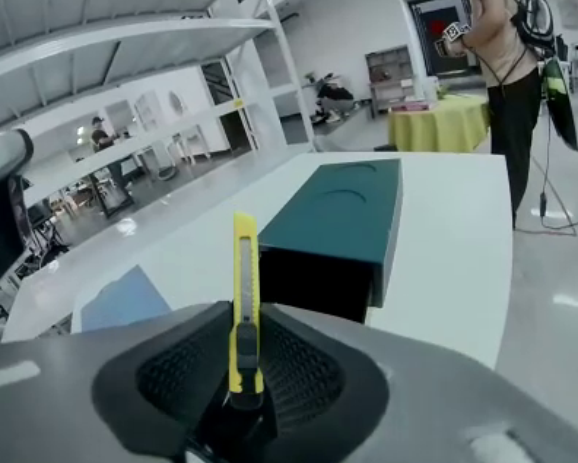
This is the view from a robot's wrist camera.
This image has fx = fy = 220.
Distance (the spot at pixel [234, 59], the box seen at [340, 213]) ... 1726 millimetres
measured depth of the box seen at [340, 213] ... 273 millimetres
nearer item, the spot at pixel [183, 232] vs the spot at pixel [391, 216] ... the spot at pixel [391, 216]
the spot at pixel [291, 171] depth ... 640 millimetres
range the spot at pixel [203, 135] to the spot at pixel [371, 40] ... 3706 millimetres
